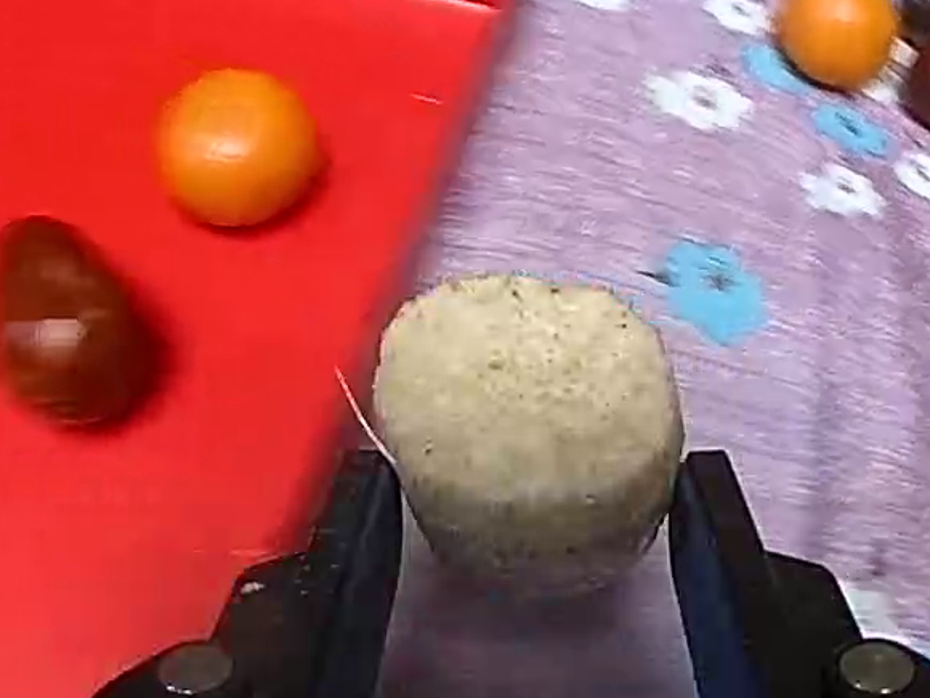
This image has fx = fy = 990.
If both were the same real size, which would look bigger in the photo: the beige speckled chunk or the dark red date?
The beige speckled chunk.
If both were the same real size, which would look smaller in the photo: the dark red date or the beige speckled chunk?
The dark red date.
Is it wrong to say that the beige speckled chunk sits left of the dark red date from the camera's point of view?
Yes.
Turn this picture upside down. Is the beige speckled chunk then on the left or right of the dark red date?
Left.
